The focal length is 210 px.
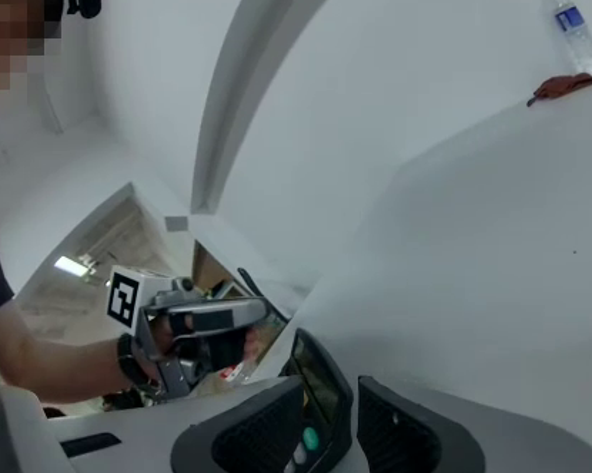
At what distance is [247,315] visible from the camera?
213 mm

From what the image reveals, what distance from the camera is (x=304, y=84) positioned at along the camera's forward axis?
0.617m

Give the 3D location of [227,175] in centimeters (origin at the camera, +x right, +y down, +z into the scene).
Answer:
(-37.4, -33.6, 117.3)

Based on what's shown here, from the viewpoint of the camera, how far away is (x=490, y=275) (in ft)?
0.395

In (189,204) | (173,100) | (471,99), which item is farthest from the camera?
(189,204)

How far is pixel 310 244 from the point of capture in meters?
1.129

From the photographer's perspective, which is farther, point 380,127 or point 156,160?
point 156,160

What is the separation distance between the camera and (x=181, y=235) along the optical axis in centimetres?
231.4

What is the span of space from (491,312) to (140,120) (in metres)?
1.637

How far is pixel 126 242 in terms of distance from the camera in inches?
120.36

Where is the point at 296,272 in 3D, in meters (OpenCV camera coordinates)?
(-0.002, 0.240, 1.419)

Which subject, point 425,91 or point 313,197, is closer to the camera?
point 425,91

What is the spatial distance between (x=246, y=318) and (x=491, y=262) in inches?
9.07

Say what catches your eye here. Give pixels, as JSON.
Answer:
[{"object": "calculator", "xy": [313, 403]}]

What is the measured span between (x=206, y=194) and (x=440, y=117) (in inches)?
52.89

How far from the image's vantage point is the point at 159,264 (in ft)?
14.236

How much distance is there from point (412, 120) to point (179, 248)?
2.975 metres

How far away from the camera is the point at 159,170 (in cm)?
139.7
